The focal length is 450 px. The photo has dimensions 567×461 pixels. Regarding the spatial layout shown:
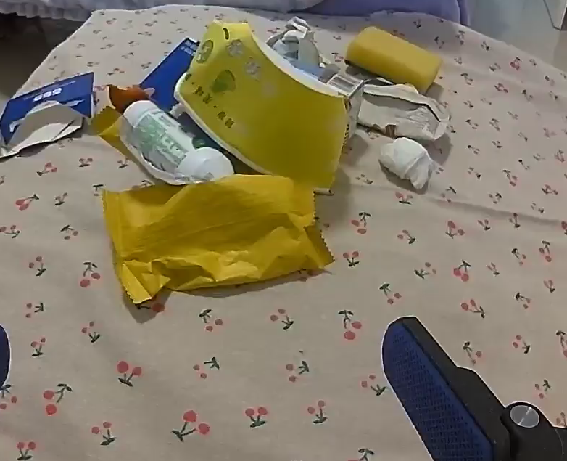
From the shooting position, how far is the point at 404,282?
266mm

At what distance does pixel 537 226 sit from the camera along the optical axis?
31.4 centimetres

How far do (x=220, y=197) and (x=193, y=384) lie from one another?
0.337 feet

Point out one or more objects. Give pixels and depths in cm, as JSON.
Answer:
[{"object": "yellow sponge", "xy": [391, 57], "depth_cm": 39.6}, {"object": "crumpled yellow wrapper", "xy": [214, 233], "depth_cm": 25.2}, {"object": "white tube", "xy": [174, 142], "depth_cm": 28.1}, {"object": "torn blue box", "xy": [43, 112], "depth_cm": 32.5}, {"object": "yellow paper bowl", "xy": [260, 101], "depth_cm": 26.1}, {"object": "cherry-print tablecloth", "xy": [523, 266], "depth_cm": 28.8}]

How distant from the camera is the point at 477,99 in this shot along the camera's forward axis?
42.9cm

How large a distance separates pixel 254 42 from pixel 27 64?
1098 millimetres

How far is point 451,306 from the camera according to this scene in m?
0.256

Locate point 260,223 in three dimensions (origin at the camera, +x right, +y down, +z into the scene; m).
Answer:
(-0.013, -0.004, 0.253)

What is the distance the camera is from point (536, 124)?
41.4 cm

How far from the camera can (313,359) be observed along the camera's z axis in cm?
22.7

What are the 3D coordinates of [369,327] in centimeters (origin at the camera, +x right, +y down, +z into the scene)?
(4.9, 5.4, 24.4)

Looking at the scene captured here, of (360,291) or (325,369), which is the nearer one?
(325,369)

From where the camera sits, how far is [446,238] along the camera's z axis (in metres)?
0.295

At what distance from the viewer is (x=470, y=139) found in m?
0.378

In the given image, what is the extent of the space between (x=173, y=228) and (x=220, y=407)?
0.102 m

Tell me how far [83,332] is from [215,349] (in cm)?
7.2

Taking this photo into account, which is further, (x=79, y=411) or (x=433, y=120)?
(x=433, y=120)

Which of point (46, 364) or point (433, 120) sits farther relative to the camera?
point (433, 120)
